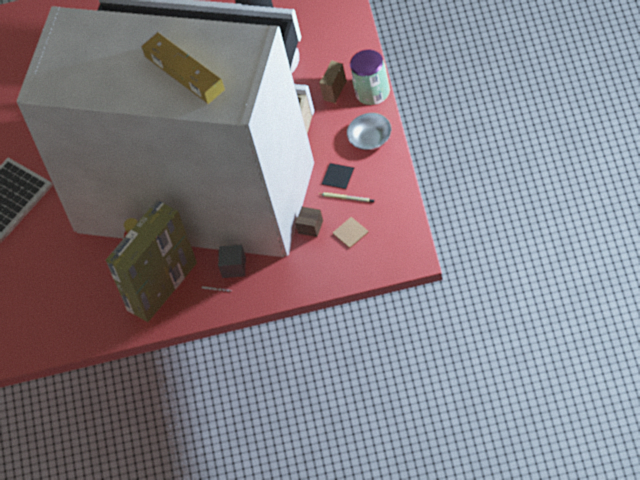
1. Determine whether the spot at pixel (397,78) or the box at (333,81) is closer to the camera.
box at (333,81)
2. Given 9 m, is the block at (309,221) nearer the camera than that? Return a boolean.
True
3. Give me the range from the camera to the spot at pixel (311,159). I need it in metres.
4.49
